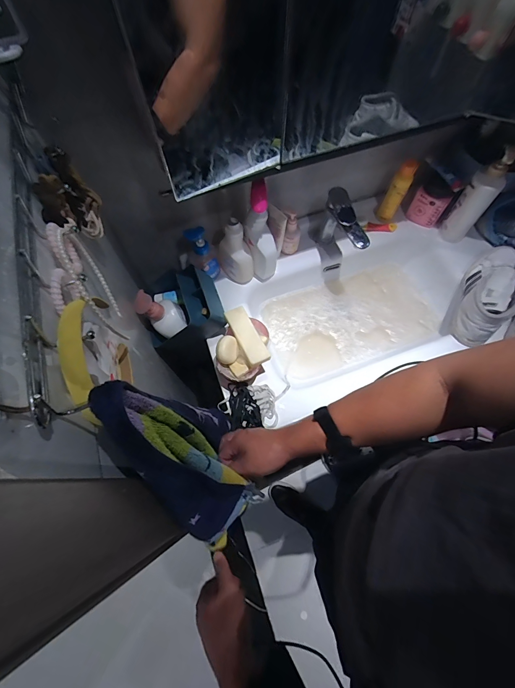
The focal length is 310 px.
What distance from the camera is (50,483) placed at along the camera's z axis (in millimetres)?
186

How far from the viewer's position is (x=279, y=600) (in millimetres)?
1243

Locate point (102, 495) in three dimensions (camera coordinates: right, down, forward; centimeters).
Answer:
(-12.1, 11.8, 24.3)

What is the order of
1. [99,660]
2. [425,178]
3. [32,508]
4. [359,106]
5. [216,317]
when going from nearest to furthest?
1. [32,508]
2. [216,317]
3. [425,178]
4. [359,106]
5. [99,660]

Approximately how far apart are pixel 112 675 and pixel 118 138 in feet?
5.44

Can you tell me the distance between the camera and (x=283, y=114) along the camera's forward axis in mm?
467

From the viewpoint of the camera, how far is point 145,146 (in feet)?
1.80

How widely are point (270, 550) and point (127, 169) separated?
4.636ft

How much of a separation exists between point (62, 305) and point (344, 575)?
1.501 ft

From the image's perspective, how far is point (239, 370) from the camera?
2.228 feet

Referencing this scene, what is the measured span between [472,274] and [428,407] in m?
0.57

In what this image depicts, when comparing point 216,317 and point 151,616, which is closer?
point 216,317

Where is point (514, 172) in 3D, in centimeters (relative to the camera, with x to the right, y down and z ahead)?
(63.0, -42.2, 77.0)

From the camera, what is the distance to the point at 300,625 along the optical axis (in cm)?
121.3

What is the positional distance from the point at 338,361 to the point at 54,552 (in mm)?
761

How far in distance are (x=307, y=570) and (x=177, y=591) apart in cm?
52.3

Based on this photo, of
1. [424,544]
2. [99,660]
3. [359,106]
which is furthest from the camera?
[99,660]

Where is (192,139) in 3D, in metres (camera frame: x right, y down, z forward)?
(-0.093, -0.294, 0.434)

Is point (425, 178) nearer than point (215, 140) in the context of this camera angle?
No

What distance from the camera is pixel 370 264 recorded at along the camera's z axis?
92.7 cm

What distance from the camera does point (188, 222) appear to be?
0.75 m

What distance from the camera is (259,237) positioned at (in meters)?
0.72
